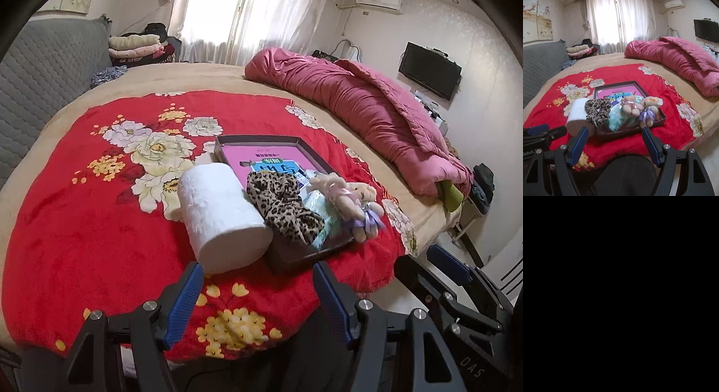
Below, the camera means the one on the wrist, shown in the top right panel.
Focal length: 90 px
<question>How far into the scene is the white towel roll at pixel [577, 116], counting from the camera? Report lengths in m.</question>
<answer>0.244 m</answer>
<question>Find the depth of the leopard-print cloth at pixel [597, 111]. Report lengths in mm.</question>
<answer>261 mm</answer>
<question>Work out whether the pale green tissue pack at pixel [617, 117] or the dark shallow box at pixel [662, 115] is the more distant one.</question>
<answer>the dark shallow box</answer>
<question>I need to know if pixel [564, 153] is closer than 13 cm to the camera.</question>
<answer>yes</answer>
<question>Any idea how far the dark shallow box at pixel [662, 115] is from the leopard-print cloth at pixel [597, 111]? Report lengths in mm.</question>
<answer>213 mm</answer>
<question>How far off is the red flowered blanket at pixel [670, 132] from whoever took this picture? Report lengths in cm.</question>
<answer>24.6 cm</answer>
